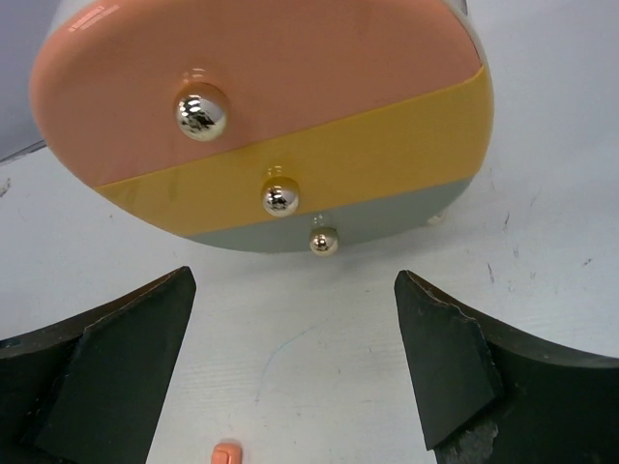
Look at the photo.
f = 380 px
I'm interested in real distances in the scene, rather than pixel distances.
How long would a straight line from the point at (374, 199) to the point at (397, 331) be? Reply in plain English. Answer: About 11.8 centimeters, straight-line.
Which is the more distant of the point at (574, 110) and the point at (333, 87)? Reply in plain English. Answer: The point at (574, 110) is deeper.
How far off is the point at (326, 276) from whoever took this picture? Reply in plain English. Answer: Maybe 33.8 centimeters.
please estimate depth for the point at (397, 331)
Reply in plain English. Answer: It's 29.9 centimeters away.
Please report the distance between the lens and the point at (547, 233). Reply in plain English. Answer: Depth: 28.2 centimeters.
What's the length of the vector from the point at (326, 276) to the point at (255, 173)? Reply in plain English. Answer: Looks like 15.4 centimeters.
